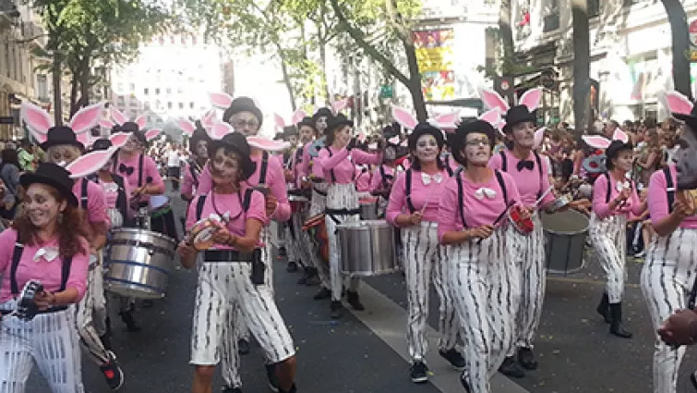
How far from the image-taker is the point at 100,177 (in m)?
7.73

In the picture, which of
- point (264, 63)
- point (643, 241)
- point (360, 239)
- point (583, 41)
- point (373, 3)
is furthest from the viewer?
point (264, 63)

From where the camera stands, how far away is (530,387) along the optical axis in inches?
226

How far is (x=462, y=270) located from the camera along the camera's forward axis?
509cm

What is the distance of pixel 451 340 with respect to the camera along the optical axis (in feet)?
20.6

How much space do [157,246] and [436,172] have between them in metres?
2.53

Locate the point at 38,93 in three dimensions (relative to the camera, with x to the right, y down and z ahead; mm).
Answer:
(-22811, -7526, 59358)

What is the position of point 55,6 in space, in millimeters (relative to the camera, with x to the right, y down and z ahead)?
(-10631, -6889, 29402)

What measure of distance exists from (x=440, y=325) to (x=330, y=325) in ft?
6.60

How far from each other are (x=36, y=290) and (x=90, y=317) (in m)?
2.08

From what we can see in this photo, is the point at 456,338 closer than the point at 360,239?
Yes

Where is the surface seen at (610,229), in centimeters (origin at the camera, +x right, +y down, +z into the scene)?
(251, 32, 721)

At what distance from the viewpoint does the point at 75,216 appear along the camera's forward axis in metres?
4.51

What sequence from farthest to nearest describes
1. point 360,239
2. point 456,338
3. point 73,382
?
point 360,239
point 456,338
point 73,382

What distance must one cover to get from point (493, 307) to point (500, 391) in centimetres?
97

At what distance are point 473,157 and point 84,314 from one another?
3.13m

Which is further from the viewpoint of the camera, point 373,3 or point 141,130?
point 373,3

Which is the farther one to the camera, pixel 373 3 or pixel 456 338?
pixel 373 3

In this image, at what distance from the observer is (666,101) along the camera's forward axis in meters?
3.29

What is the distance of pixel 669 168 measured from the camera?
4.70 metres

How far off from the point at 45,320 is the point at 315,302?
5145mm

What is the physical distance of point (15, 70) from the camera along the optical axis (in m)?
48.5

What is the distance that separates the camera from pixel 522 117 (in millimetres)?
6459
